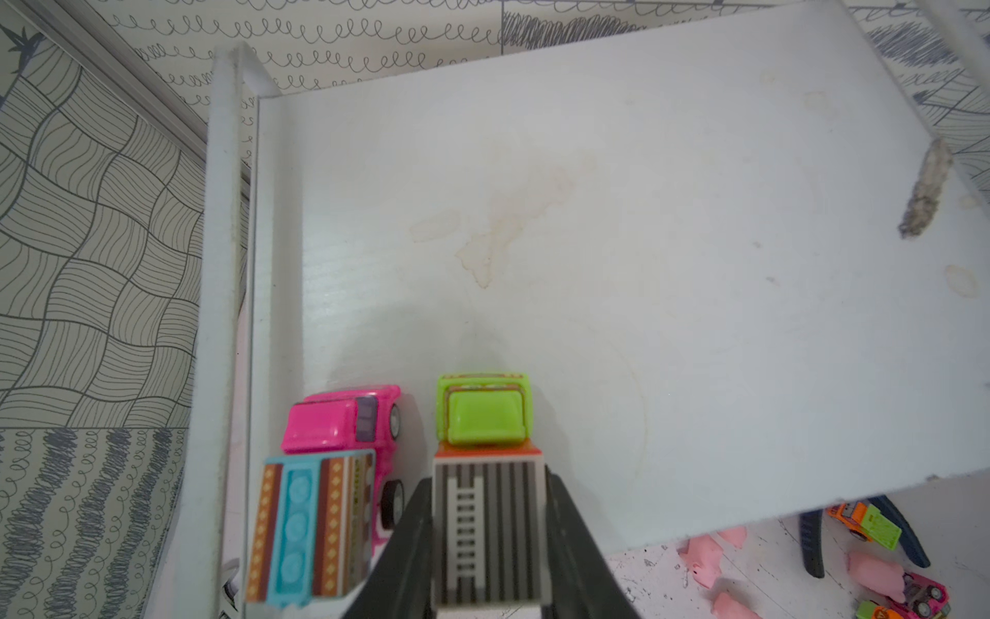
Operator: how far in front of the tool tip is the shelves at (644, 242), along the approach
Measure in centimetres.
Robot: 7.0 cm
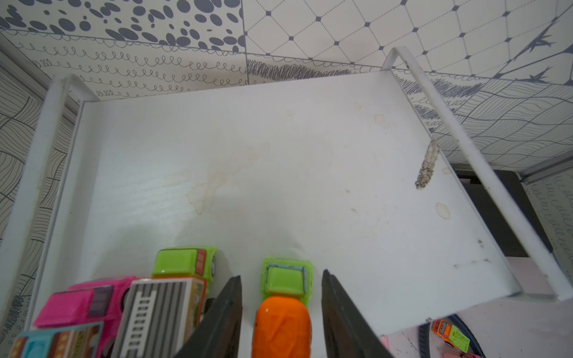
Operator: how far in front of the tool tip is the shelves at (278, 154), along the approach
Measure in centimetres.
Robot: 8.7 cm
